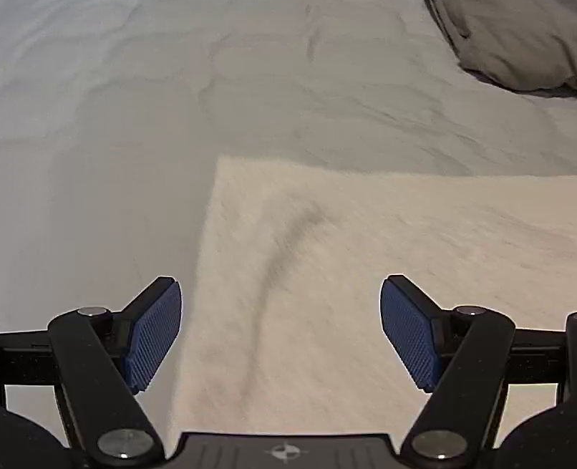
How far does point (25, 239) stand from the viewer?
38.4 cm

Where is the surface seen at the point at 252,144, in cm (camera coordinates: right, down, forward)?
(-3.2, -8.0, 47.1)

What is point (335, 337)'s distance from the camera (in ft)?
1.13

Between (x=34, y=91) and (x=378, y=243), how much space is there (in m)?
0.40

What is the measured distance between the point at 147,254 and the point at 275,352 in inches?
4.81

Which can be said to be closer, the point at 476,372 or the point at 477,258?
the point at 476,372

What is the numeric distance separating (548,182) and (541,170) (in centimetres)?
1.8

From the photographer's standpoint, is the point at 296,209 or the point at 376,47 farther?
the point at 376,47

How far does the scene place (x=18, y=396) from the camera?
294mm

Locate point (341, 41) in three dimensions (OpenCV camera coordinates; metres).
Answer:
(0.064, -0.228, 0.605)

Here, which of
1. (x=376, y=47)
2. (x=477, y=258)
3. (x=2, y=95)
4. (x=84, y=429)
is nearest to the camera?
(x=84, y=429)

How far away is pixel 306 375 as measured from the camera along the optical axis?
0.33 meters

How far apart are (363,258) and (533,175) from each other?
198 millimetres

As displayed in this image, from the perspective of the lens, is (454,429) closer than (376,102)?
Yes

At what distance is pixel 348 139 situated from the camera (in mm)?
480

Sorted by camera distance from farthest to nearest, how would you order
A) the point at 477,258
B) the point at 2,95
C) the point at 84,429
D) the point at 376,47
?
the point at 376,47, the point at 2,95, the point at 477,258, the point at 84,429

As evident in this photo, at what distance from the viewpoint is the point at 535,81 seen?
0.54m

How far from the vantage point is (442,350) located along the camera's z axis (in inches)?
3.94

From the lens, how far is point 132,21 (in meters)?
0.63

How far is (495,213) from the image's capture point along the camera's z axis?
16.69 inches

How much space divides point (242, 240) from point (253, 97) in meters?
0.19

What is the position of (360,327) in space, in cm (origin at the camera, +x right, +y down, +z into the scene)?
(4.7, 6.2, 35.0)

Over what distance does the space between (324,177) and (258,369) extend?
0.603ft
